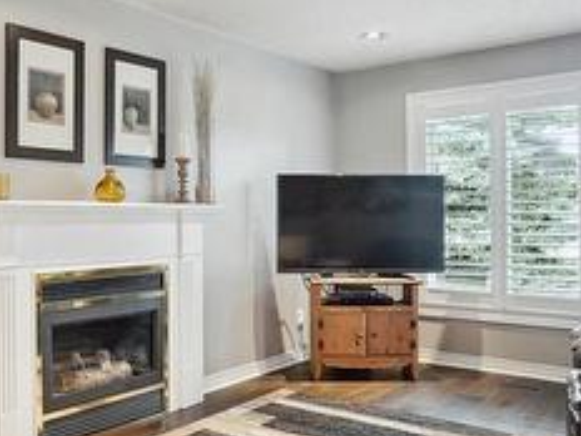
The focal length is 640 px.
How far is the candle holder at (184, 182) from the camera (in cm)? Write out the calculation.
Edges: (183, 156), (185, 202)
Physical span ≈ 29.4 cm
Apparent span = √((185 − 183)² + (202 − 156)²) = 46 px
Depth = focal length × physical span ÷ apparent span = 640 × 29.4 ÷ 46 = 409.0 cm
